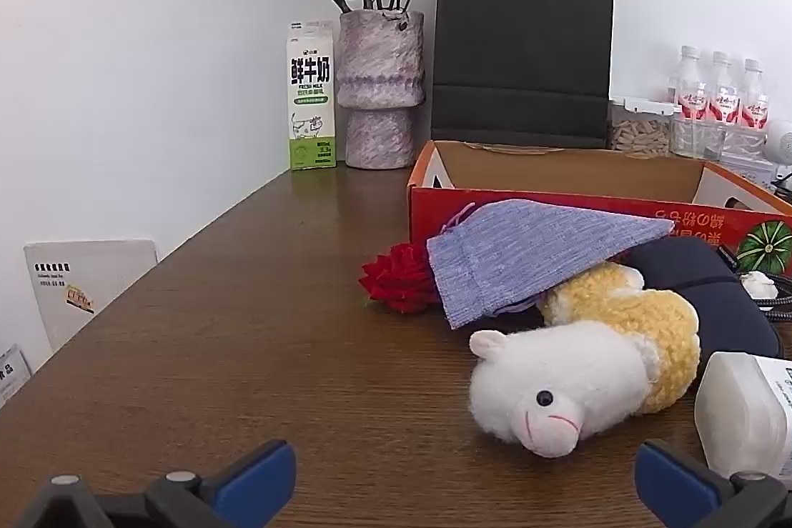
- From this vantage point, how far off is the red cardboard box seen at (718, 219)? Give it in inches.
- 15.0 in.
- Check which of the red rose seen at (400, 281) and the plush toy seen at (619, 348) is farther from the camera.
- The red rose.
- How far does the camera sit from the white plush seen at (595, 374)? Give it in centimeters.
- 22.4 cm.
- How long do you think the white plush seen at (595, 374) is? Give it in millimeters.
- 83 mm.
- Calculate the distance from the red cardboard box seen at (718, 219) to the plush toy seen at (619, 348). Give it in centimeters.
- 21.5 cm.
